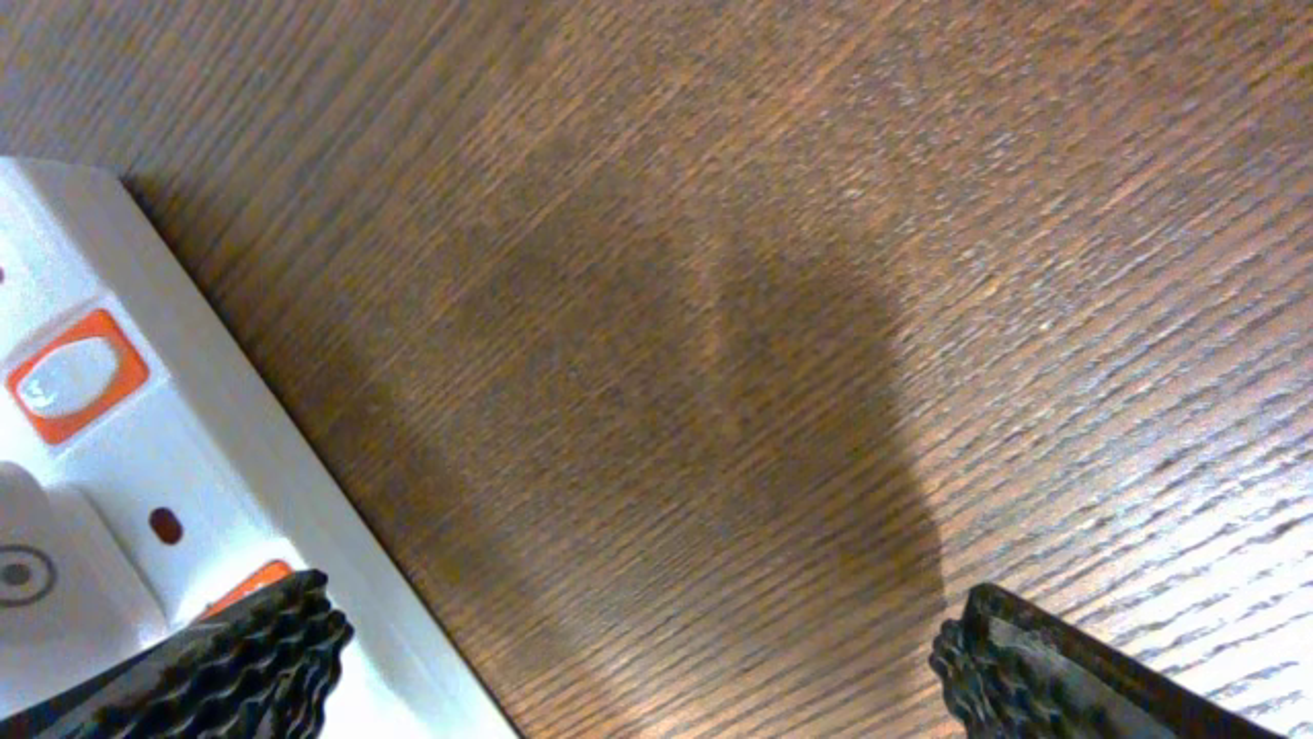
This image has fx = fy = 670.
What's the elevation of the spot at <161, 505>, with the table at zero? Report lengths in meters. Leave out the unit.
0.025

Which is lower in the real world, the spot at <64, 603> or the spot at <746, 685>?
spot at <746, 685>

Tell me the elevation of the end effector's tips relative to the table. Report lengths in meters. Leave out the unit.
0.023

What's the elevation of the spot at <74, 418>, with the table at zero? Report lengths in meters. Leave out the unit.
0.026

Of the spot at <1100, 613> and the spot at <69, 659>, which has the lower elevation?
spot at <1100, 613>

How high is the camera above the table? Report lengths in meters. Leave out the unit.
0.109

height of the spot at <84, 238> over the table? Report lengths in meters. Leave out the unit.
0.018

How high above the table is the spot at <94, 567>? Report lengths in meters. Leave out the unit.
0.036

